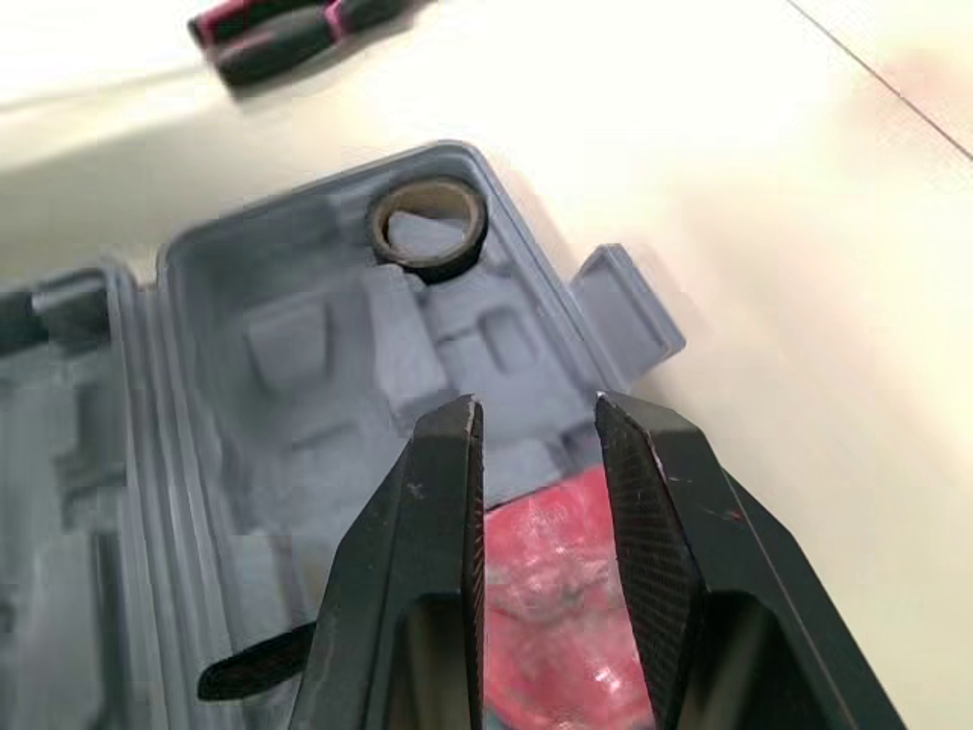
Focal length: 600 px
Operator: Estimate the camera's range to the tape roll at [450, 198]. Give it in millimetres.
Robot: Close to 216 millimetres.
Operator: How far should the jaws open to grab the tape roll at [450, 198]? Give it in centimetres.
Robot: It measures about 4.0 centimetres.
